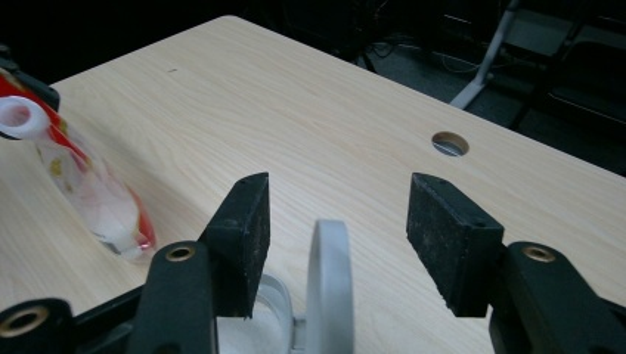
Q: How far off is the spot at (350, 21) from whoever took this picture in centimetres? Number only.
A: 153.8
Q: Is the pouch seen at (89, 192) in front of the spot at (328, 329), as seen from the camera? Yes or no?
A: No
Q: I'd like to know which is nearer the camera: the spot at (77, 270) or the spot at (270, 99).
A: spot at (77, 270)
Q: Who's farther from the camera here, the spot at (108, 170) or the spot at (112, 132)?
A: spot at (112, 132)
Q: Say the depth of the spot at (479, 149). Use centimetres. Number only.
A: 42.6
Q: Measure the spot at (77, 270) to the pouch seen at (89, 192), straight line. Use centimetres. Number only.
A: 11.7
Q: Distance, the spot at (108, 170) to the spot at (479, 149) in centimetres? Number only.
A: 42.3
